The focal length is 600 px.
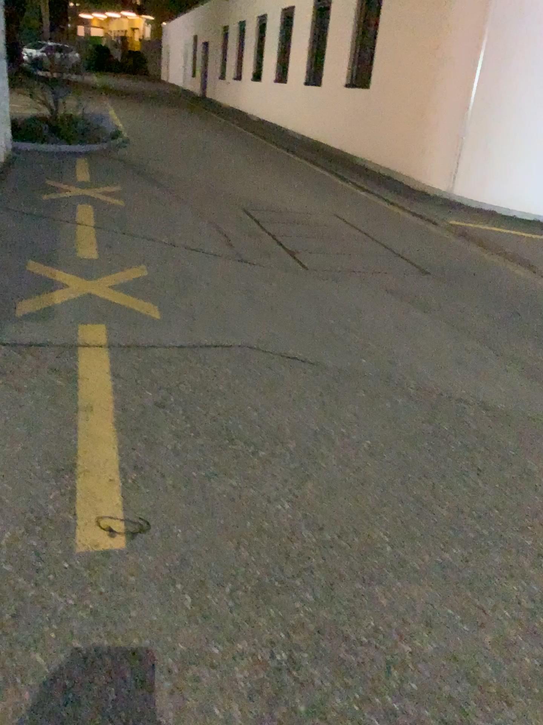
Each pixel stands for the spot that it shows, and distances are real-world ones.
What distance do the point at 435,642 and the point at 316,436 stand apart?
1.08 m

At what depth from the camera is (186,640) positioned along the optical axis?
1.62 meters

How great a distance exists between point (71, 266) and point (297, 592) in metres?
3.11

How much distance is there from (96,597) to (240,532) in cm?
52

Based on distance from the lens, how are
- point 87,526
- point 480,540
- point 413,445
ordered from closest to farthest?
1. point 87,526
2. point 480,540
3. point 413,445

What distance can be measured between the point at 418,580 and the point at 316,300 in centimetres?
260

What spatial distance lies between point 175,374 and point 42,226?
8.68 ft

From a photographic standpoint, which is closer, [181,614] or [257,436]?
[181,614]

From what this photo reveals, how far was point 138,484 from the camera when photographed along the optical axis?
2195 millimetres

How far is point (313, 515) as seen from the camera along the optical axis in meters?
2.17

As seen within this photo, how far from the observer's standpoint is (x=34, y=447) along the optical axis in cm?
230

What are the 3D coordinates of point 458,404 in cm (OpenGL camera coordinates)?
(98, -26, -315)

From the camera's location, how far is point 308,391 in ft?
9.99

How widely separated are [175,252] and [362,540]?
329 cm

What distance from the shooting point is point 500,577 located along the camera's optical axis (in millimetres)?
2010

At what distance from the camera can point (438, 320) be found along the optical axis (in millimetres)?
4293

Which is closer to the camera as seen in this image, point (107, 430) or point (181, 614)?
point (181, 614)

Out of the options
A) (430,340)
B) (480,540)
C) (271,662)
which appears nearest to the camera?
(271,662)

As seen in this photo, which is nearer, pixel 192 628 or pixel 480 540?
pixel 192 628

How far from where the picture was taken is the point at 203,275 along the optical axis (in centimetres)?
442

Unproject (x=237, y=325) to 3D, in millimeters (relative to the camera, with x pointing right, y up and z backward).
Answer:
(-200, 176, -3668)

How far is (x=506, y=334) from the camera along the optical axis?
424 centimetres

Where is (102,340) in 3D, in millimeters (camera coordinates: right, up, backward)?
(-905, 79, -3232)
